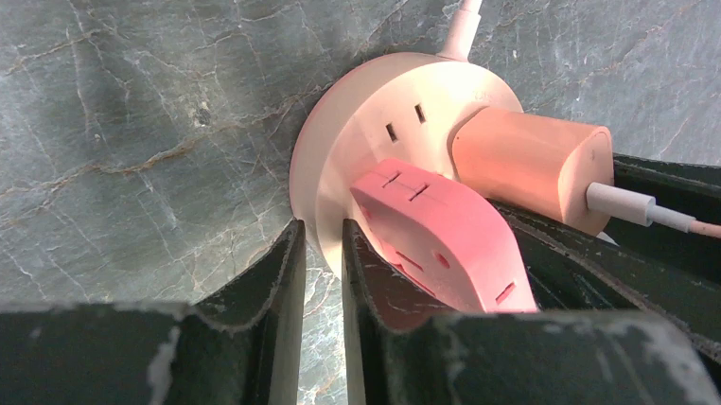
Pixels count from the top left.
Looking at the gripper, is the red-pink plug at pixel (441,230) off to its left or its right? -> right
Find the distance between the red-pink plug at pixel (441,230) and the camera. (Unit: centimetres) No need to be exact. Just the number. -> 11
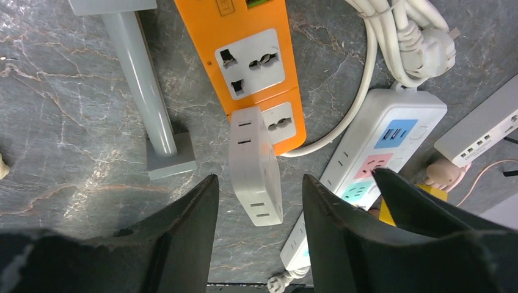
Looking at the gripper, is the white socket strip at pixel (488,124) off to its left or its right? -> right
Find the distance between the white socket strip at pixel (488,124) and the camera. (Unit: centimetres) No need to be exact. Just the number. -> 30
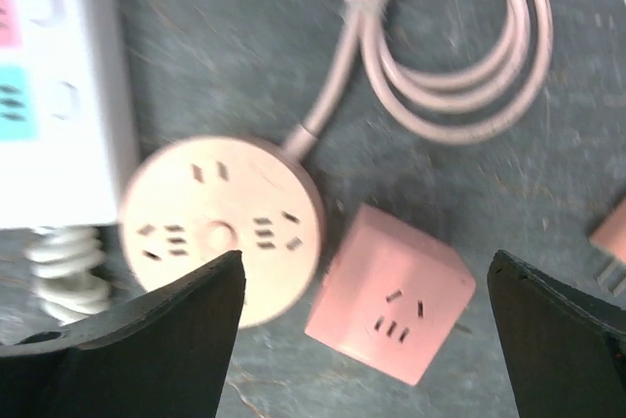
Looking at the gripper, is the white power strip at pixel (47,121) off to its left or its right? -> left
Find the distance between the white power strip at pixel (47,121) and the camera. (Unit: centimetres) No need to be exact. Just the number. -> 20
